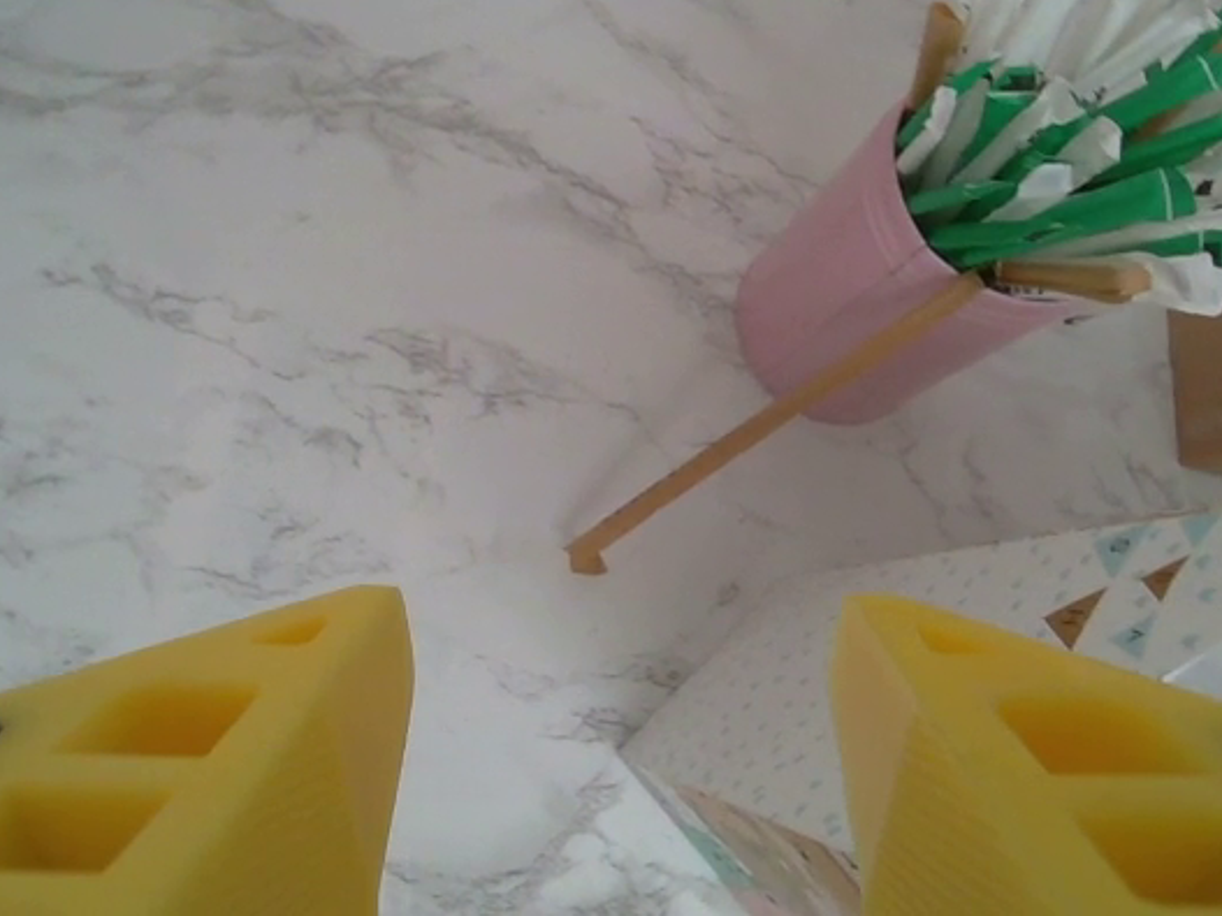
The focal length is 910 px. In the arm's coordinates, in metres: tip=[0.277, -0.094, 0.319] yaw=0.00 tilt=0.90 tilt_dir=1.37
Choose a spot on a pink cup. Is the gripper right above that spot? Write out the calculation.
Pink cup: pixel (847, 267)
Where the gripper would land: (437, 684)
Gap right in the image ≈ 0.139 m
Gap up in the image ≈ 0.157 m
Image right, in the arm's axes = (cos(yaw), sin(yaw)) = (cos(0.00), sin(0.00)) = (1.000, 0.000)
Image up, in the arm's axes = (-sin(yaw), cos(yaw)) = (0.000, 1.000)
Move = gap right × image right + gap up × image up = 0.139 × (1.000, 0.000) + 0.157 × (0.000, 1.000) = (0.139, 0.157) m
Target = tip + move = (0.277, -0.094) + (0.139, 0.157) = (0.416, 0.063) m
Length of the move = √(0.139² + 0.157²) = 0.210 m
Lined up (within 0.02 m)? 0.210 ≥ 0.02, so no
